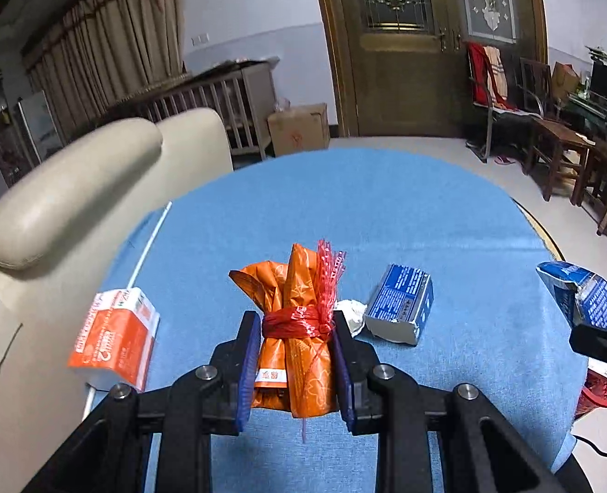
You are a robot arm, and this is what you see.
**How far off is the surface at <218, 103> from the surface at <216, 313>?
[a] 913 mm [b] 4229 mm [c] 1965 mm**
c

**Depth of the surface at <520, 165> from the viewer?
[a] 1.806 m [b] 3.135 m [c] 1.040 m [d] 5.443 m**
a

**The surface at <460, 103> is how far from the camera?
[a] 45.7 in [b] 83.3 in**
b

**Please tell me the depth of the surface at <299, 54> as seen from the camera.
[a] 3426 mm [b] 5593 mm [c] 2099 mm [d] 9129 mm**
c

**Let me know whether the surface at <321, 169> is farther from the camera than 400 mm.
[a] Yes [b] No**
a

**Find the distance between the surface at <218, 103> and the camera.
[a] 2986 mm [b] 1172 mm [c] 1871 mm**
c

